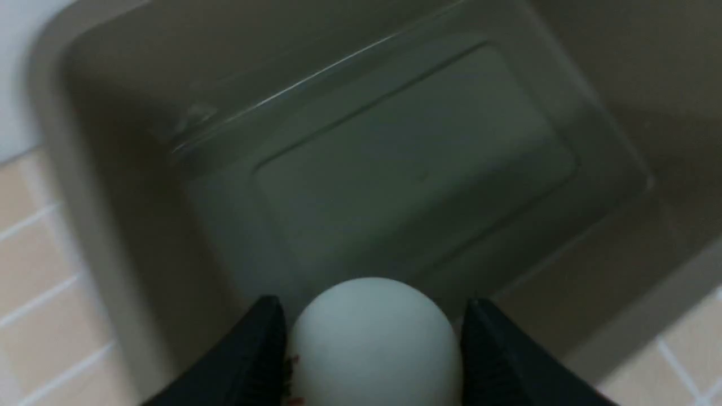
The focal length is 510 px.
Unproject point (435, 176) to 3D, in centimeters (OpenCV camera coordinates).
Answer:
(4.2, -1.9, 29.8)

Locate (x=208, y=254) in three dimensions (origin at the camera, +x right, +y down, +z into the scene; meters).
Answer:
(-0.082, 0.024, 0.269)

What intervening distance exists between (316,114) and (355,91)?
0.029 metres

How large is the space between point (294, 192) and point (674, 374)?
0.795 ft

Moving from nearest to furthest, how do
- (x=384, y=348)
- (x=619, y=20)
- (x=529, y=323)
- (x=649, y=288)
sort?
(x=384, y=348), (x=649, y=288), (x=529, y=323), (x=619, y=20)

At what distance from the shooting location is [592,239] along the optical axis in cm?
28.8

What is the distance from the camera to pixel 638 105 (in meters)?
0.292

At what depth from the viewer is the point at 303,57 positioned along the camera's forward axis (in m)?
0.300

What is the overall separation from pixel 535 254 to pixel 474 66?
12.4 centimetres

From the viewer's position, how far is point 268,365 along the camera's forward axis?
100 millimetres

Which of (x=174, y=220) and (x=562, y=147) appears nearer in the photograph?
(x=174, y=220)

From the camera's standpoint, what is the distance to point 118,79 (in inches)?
9.05

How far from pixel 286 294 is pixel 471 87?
16.9cm

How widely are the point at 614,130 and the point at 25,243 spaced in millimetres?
337

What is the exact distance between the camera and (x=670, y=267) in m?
0.203

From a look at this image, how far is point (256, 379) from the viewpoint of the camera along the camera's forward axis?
0.303 ft

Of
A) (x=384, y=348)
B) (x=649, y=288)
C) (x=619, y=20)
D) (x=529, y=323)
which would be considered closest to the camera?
(x=384, y=348)

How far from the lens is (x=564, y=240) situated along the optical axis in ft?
0.961

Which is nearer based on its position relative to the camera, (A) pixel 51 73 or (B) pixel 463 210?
(A) pixel 51 73

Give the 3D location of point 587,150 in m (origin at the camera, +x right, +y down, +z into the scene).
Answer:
(0.135, -0.036, 0.309)

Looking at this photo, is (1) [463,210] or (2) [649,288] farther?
(1) [463,210]

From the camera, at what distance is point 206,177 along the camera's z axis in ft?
0.935

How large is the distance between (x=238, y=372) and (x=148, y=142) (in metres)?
0.212
